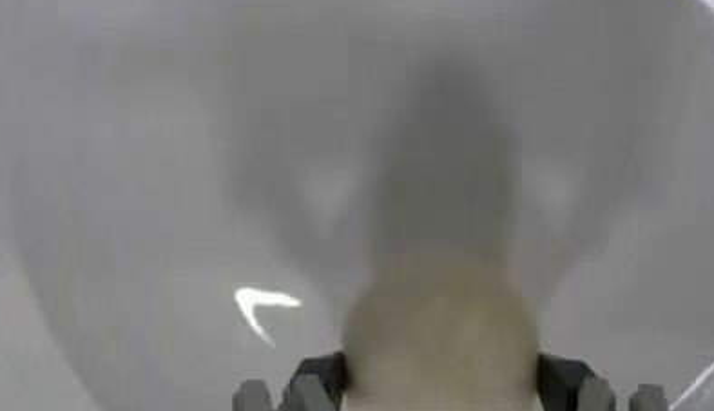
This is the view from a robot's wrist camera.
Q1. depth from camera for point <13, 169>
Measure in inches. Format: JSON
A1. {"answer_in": 9.8}

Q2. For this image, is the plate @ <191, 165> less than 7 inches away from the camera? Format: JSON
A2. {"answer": false}

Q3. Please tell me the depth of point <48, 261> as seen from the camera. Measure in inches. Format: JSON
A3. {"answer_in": 10.1}

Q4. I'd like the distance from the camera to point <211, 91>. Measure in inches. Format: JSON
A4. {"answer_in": 10.1}

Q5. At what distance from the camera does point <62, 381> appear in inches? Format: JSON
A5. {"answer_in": 10.6}

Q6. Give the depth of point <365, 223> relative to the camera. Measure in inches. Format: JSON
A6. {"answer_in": 10.2}

